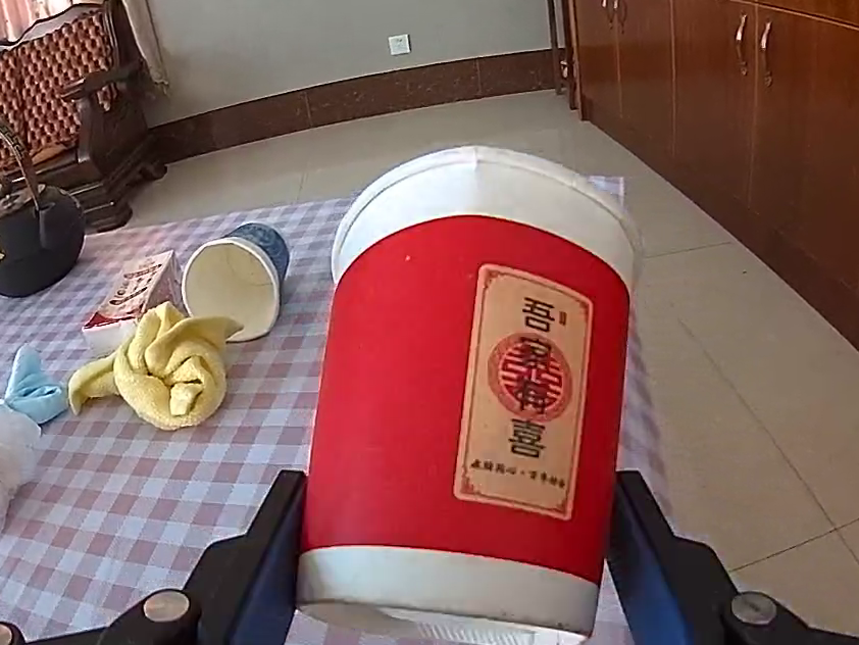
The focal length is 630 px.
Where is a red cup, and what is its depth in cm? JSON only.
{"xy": [470, 375], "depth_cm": 9.5}
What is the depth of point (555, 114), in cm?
234.8
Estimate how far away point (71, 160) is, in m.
1.881
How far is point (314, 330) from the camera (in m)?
0.419
